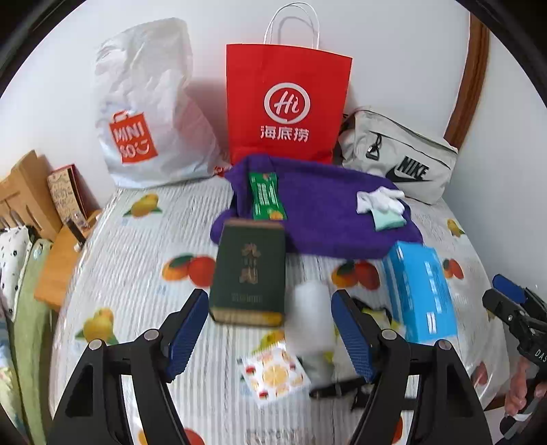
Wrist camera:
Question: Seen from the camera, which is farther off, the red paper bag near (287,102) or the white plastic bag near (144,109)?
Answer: The red paper bag

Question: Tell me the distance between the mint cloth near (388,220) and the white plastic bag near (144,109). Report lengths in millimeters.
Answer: About 458 millimetres

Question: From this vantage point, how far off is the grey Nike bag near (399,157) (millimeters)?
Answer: About 389 millimetres

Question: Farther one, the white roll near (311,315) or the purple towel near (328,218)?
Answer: The purple towel

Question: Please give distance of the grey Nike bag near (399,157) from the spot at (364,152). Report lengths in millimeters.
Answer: About 87 millimetres

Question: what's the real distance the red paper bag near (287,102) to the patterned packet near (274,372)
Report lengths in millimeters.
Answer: About 421 millimetres

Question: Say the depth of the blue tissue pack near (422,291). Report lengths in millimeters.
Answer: About 220 millimetres

